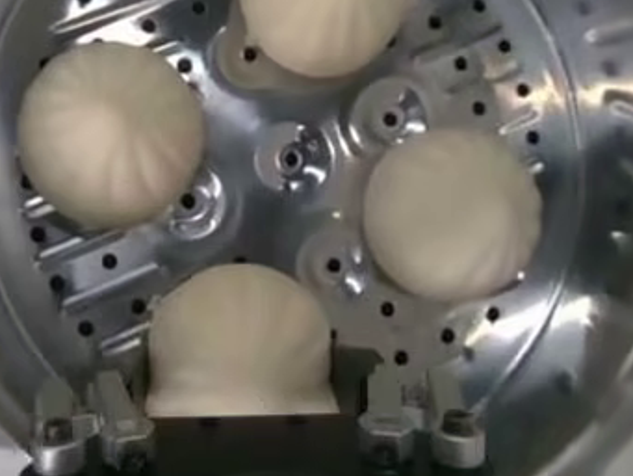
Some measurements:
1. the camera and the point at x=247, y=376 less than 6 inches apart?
No
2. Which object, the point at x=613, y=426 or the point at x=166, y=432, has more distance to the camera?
point at x=613, y=426
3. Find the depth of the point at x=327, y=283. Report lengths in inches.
10.9
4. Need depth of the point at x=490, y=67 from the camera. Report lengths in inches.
11.4
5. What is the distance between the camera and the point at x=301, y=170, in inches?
10.8
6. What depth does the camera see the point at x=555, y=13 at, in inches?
11.2
